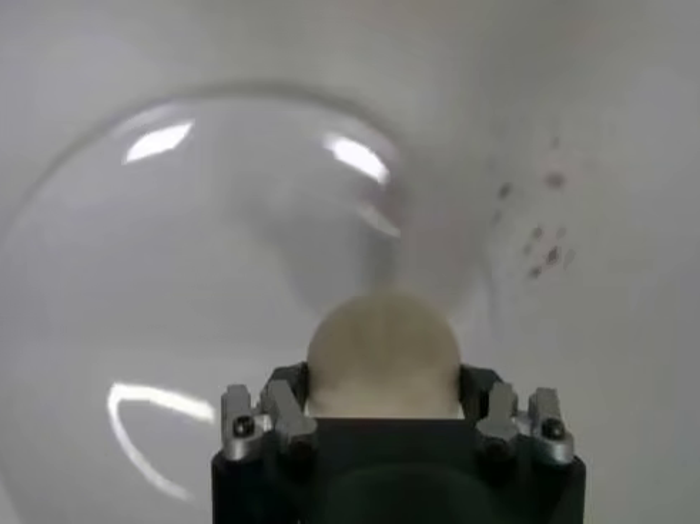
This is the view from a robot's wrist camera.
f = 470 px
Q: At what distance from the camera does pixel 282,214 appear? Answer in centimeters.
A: 31.9 cm
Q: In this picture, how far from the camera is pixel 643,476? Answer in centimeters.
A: 34.5 cm
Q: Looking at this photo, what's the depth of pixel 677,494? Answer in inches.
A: 13.7 in
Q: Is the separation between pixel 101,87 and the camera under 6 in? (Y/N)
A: N
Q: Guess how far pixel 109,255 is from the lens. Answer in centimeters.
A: 30.5 cm
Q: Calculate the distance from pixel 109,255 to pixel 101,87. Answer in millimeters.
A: 116 mm
